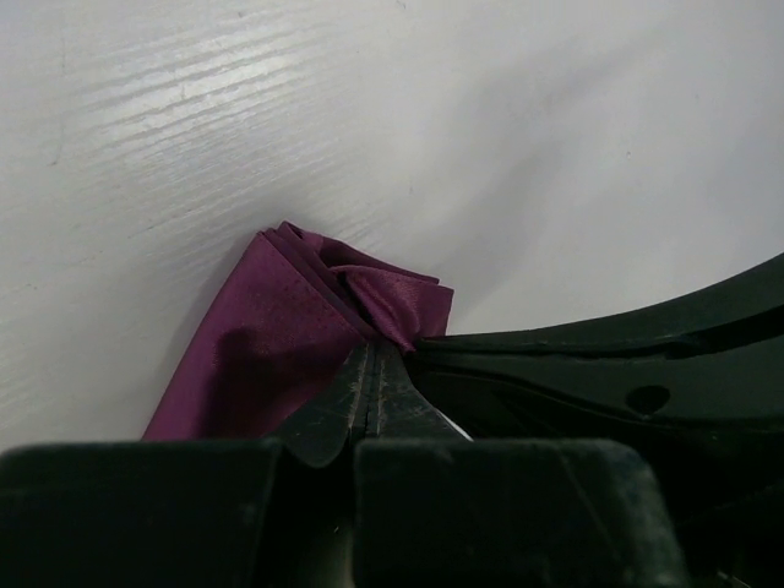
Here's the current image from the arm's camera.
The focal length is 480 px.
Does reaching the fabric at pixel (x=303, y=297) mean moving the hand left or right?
Left
